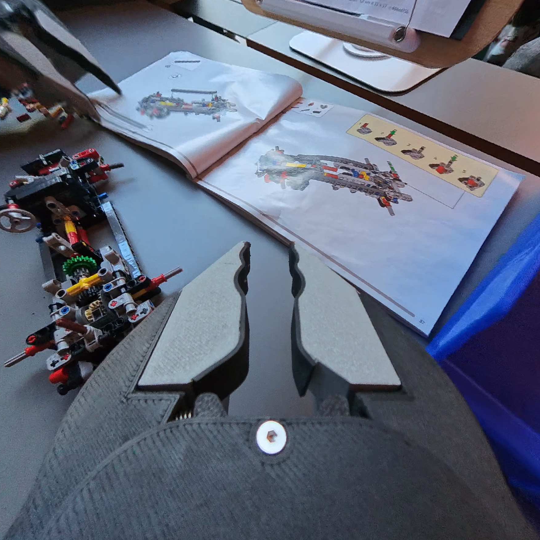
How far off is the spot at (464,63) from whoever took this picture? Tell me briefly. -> Maybe 342 millimeters.
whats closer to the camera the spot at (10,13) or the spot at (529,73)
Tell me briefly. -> Going with the spot at (10,13).
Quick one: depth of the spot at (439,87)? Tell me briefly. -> The depth is 321 millimeters.
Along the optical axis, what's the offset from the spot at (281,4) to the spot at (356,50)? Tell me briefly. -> Just about 69 millimeters.
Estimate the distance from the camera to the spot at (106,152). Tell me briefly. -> The camera is 305 millimeters from the spot at (106,152).
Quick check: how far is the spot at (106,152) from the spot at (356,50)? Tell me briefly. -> About 380 millimeters, straight-line.
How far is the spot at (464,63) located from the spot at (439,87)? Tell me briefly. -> Approximately 73 millimeters.
